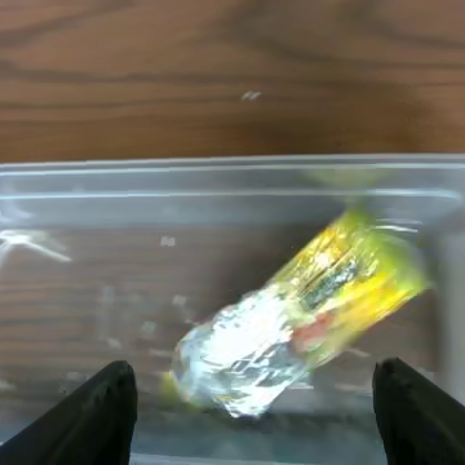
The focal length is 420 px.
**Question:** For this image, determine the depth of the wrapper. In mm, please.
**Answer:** 209 mm

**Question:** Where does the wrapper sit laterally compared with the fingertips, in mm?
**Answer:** Right by 25 mm

